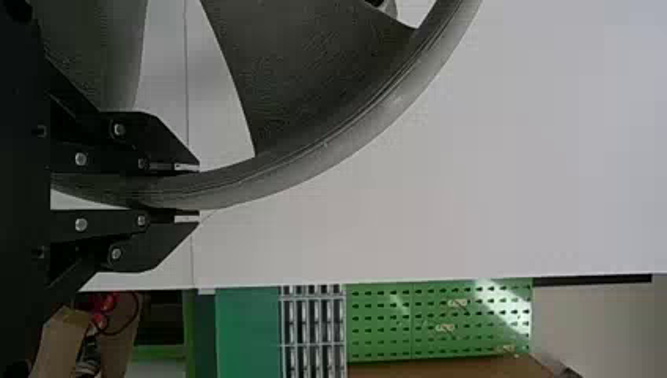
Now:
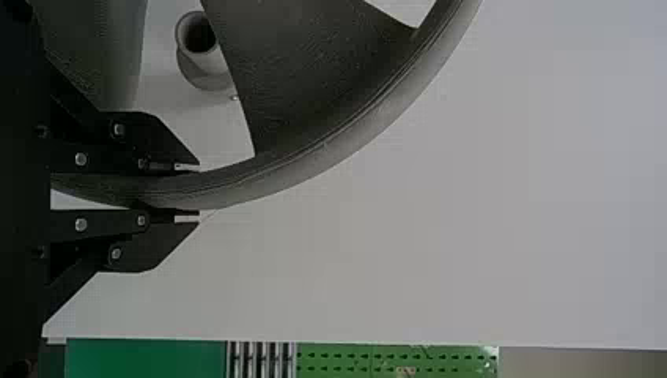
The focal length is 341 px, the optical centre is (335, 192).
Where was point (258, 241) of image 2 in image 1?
[386, 191]
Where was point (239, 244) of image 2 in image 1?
[369, 195]
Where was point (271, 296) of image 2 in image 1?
[399, 240]
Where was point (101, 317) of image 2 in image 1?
[247, 268]
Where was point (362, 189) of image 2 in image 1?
[477, 139]
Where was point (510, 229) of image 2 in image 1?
[609, 168]
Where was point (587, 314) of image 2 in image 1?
out of view
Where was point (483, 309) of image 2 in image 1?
[585, 242]
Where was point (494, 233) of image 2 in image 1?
[595, 173]
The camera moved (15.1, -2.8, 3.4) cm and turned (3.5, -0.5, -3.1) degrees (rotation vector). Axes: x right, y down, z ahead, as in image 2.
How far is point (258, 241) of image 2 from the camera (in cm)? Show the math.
Same point in image 1: (386, 191)
Lens distortion: small
Corrected for the turn = (386, 191) rotated by (-3.5, 0.5, 3.1) degrees = (389, 215)
Parallax in x = 389 - 258 = 131 px
Pixels from centre = 389 - 335 = 54 px
Depth = (focal length * move right - pixels from centre * move ahead) / parallax = (341 * 15.1 - 54 * 3.4) / 131 = (5149.1 - 183.6) / 131 = 4965.5 / 131 = 37.9 cm
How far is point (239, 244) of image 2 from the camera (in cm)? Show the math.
Same point in image 1: (369, 195)
Lens distortion: small
Corrected for the turn = (369, 195) rotated by (-3.5, 0.5, 3.1) degrees = (371, 218)
Parallax in x = 371 - 239 = 132 px
Pixels from centre = 371 - 335 = 36 px
Depth = (focal length * move right - pixels from centre * move ahead) / parallax = (341 * 15.1 - 36 * 3.4) / 132 = (5149.1 - 122.4) / 132 = 5026.7 / 132 = 38.1 cm
